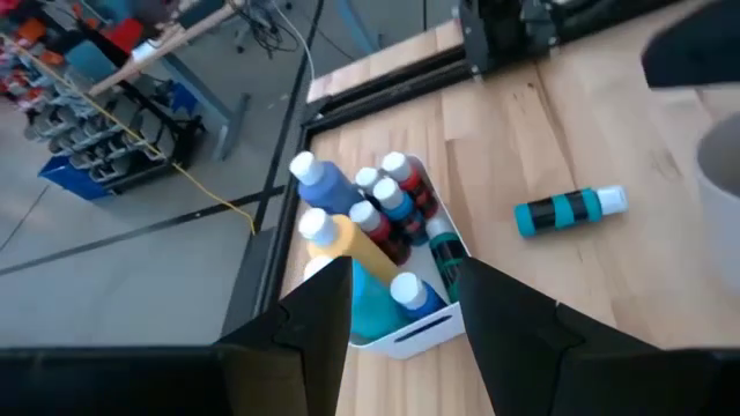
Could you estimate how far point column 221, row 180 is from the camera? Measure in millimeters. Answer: about 2486 millimeters
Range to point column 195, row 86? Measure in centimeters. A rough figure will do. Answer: about 257 centimeters
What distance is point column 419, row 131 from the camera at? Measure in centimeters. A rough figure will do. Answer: about 57 centimeters
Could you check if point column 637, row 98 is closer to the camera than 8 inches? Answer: no
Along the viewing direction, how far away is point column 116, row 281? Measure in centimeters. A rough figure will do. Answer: about 240 centimeters
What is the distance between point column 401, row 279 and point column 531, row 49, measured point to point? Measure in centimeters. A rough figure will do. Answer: about 40 centimeters
